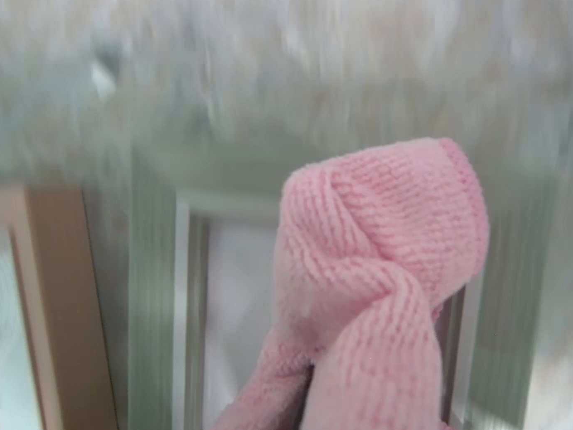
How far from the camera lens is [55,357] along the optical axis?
5.91 inches

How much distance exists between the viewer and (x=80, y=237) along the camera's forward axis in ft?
0.462

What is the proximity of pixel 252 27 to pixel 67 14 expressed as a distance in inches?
3.13

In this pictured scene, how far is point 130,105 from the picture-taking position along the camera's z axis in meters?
0.128

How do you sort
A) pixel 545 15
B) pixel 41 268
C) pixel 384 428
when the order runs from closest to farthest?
pixel 384 428, pixel 545 15, pixel 41 268

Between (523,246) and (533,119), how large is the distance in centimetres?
4.2

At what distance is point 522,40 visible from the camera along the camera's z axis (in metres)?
0.084

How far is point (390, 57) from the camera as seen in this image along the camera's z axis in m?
0.098

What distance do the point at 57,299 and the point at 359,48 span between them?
0.165 meters

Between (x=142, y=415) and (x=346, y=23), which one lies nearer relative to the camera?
(x=346, y=23)

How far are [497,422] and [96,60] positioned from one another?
0.687 feet

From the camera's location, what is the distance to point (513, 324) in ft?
0.296

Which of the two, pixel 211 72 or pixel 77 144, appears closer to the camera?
pixel 211 72

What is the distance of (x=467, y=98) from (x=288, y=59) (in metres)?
0.068

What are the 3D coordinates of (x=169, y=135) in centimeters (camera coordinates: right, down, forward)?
(-4.6, -3.0, 12.4)

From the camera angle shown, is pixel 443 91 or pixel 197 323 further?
pixel 197 323

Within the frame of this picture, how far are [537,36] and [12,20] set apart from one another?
0.682 ft

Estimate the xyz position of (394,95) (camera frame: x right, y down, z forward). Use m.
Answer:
(0.040, -0.041, 0.098)

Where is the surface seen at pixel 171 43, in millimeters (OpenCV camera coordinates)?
(-44, -63, 120)

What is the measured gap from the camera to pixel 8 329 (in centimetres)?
15.5

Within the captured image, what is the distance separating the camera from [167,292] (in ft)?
0.416

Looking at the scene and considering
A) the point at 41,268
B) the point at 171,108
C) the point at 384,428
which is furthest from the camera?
the point at 41,268

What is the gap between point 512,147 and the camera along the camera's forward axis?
88 mm
